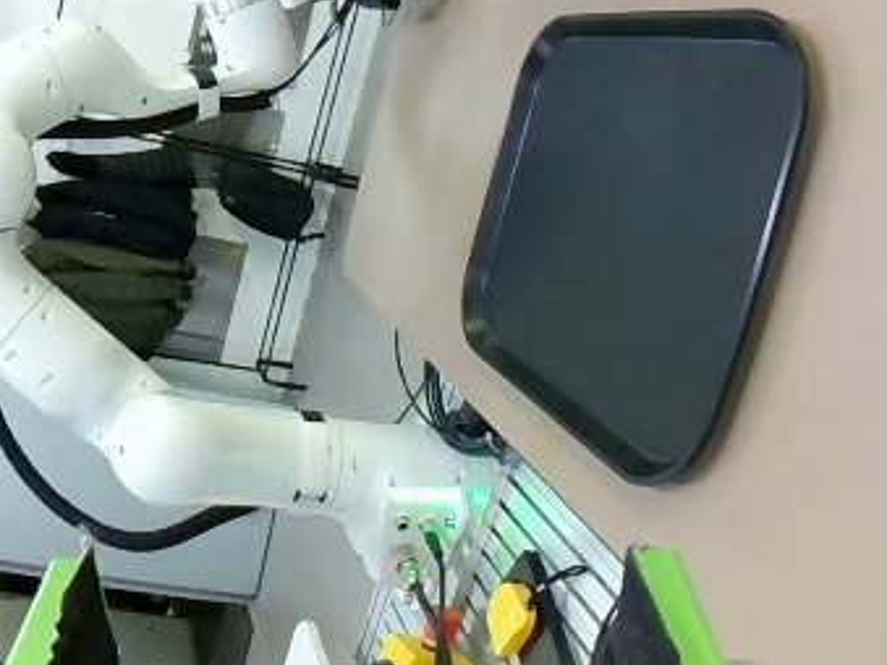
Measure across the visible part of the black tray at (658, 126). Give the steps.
Physical span ≈ 26.4 cm
Edge pixels: (571, 431), (689, 15)
Span in pixels = √((689 − 571)² + (431 − 15)²) = 432 px
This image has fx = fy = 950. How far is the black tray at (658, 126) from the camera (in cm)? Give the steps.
Depth = focal length × physical span / span in pixels = 950 × 26.4 / 432 = 58.1 cm
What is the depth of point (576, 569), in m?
0.794
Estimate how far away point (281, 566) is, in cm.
429.3
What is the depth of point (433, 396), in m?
1.046
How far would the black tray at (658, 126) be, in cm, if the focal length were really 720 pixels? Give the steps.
Depth = focal length × physical span / span in pixels = 720 × 26.4 / 432 = 44.0 cm
